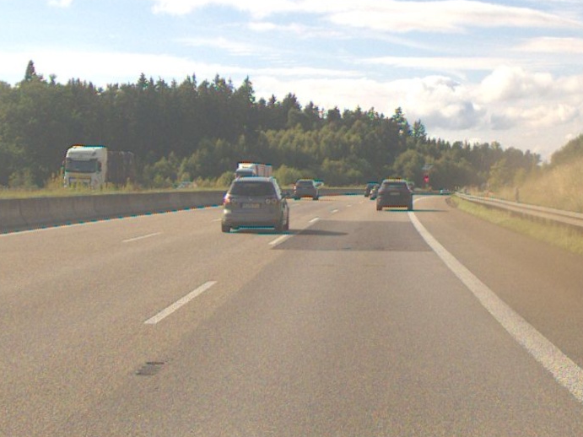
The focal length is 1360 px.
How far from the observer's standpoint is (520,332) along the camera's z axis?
13956 millimetres

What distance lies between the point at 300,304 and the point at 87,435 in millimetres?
8865

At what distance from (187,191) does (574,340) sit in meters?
65.2

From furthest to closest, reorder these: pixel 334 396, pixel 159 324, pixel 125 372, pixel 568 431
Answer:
pixel 159 324 → pixel 125 372 → pixel 334 396 → pixel 568 431

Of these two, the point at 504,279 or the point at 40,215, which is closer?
the point at 504,279

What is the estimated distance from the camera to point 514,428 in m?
8.45

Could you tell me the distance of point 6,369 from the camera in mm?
11144

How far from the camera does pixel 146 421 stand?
28.8ft

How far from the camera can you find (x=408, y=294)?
1866 cm

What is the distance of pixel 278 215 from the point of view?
1490 inches

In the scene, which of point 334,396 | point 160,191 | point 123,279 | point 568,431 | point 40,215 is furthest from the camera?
point 160,191

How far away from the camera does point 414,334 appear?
13.7 m

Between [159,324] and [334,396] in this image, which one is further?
[159,324]

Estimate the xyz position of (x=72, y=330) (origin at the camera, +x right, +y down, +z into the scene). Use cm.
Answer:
(-221, 108, 1405)

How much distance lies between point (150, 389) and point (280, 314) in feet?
18.8

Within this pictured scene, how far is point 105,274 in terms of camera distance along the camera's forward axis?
71.8 ft

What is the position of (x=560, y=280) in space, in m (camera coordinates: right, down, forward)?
(4.25, 0.94, 21.28)

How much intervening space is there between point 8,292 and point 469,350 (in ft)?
26.5

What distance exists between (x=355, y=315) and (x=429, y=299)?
2.73 meters

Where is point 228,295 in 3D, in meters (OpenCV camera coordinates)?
(-0.84, 0.98, 18.39)

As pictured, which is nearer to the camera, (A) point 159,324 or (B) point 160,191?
(A) point 159,324

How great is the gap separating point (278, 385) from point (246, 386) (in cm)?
24

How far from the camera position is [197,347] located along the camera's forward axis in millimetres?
12684
